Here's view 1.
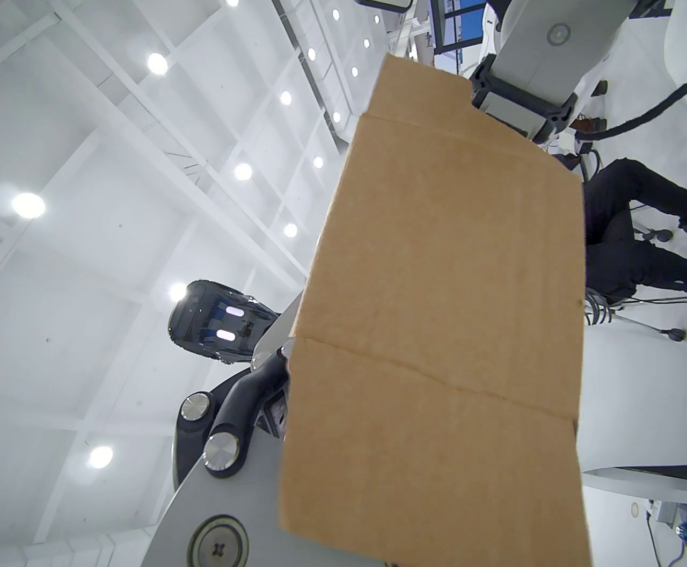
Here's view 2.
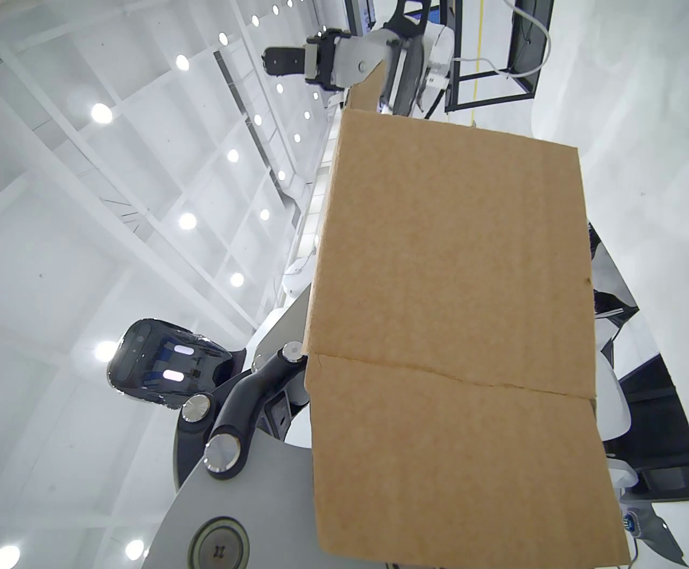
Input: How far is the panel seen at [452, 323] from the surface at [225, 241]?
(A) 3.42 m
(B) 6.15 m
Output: B
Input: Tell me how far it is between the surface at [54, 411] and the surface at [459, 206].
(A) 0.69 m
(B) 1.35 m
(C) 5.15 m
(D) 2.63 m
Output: C
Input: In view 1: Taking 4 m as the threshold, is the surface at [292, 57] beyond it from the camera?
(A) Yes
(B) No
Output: A
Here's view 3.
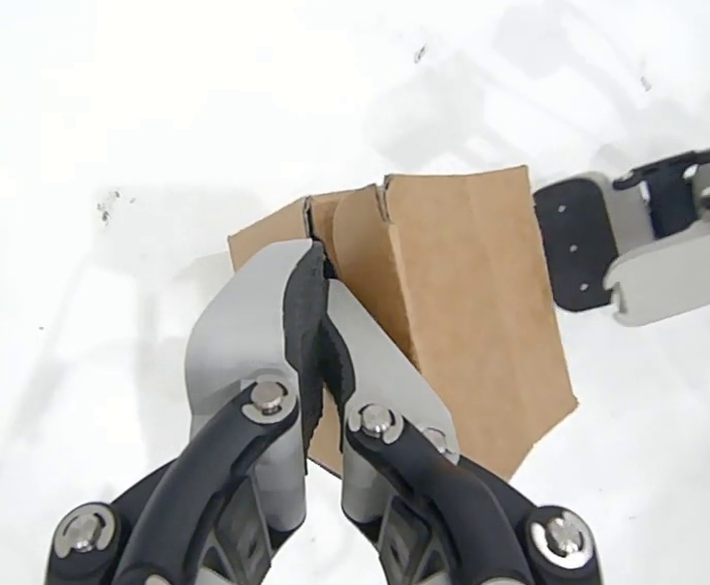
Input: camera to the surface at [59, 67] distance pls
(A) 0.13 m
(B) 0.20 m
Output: B
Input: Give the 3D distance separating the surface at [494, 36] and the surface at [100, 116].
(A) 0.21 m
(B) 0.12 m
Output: A
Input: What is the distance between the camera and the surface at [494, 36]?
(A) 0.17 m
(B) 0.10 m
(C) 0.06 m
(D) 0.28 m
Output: D
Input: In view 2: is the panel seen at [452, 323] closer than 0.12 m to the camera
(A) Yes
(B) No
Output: A
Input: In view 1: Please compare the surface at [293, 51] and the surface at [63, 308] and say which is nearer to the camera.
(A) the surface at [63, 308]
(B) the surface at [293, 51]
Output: A
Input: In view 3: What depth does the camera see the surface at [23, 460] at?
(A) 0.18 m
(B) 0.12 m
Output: A
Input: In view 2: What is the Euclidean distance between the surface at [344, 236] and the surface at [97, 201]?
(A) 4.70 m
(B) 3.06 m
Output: A
